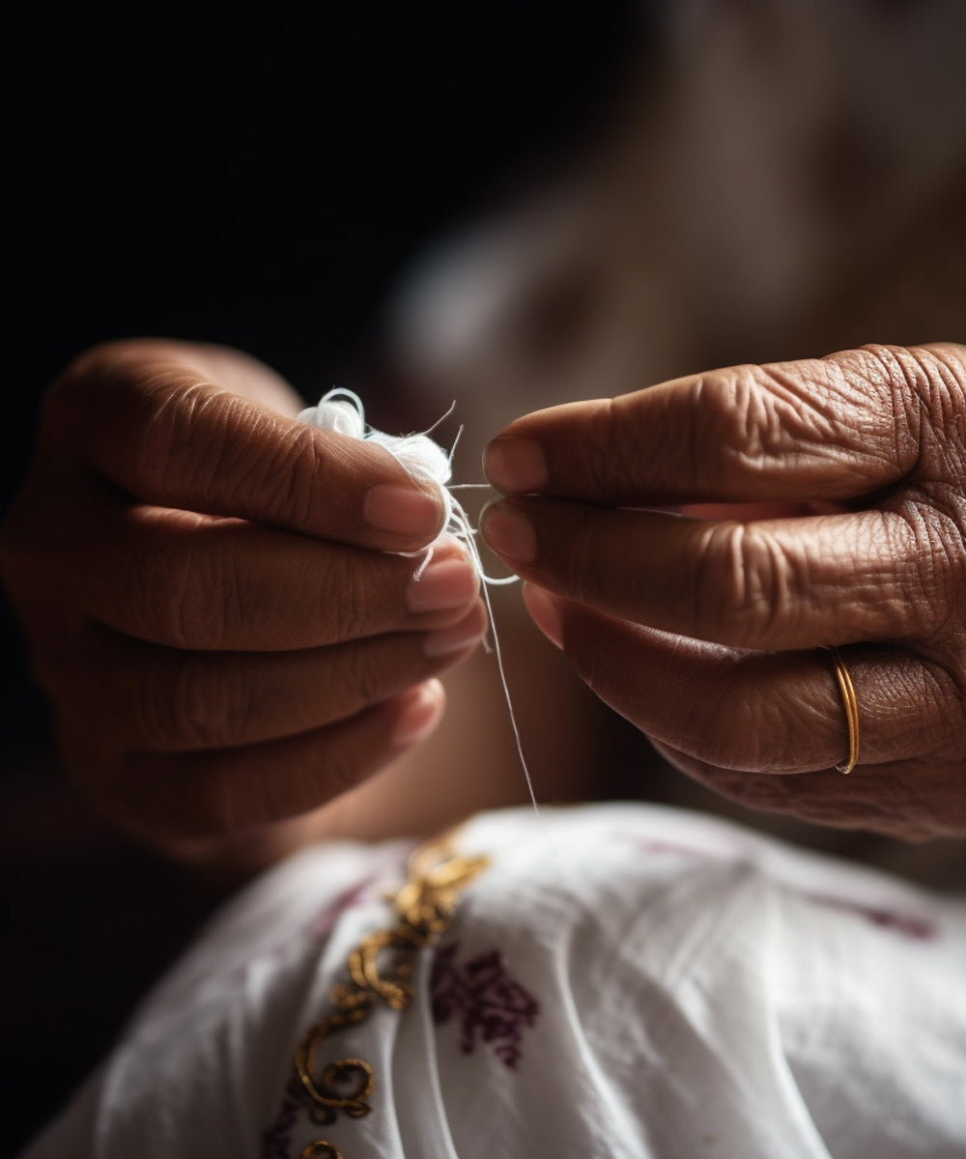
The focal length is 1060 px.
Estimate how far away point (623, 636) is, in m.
0.19
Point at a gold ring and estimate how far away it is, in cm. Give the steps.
Location: (849, 711)
Edge pixels: (837, 648), (852, 769)
Apparent size = sqrt((852 - 837)**2 + (769 - 648)**2) = 122 px
Physical size ~ 2.0 cm
Distance from the camera = focal length * physical size / apparent size = 1060 * 2.0 / 122 = 17.4 cm
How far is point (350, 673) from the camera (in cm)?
20.6
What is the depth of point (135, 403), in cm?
19.4
